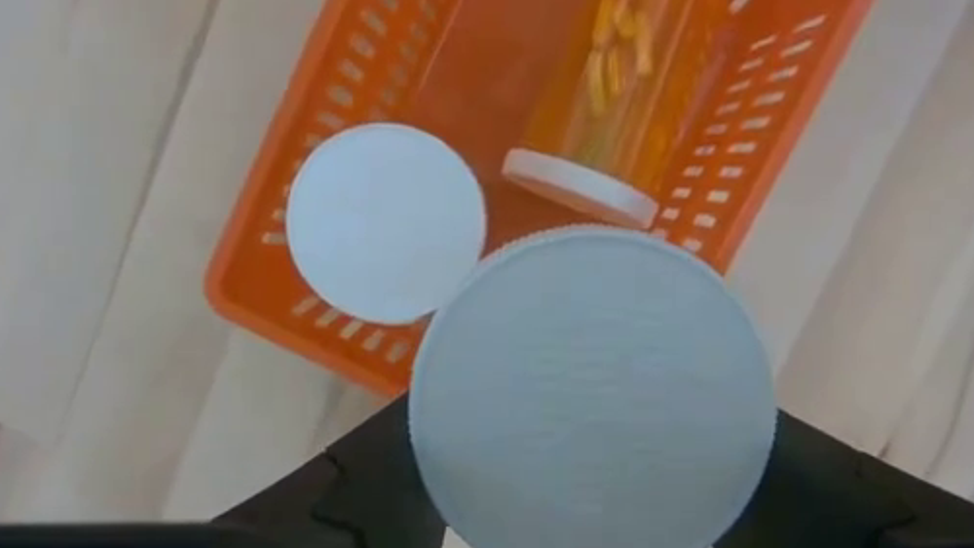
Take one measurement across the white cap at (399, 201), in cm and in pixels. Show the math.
Physical size ≈ 4.4 cm
Edges: (324, 299), (444, 143)
Apparent size = √((444 - 324)² + (299 - 143)²) = 197 px
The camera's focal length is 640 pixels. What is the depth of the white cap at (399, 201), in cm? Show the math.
Depth = focal length · physical size / apparent size = 640 · 4.4 / 197 = 14.3 cm
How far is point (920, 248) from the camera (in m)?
0.206
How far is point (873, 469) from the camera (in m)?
0.070
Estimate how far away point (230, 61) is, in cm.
20.7
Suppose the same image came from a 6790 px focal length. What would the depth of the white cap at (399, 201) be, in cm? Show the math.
Depth = focal length · physical size / apparent size = 6790 · 4.4 / 197 = 151.7 cm
